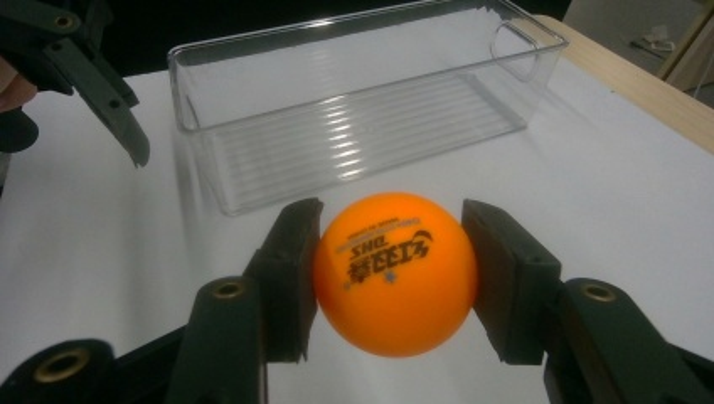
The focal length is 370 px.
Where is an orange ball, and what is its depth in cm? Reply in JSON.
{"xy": [394, 276], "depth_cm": 6.4}
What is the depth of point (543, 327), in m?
0.067
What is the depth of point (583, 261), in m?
0.223
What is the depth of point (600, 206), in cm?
25.0
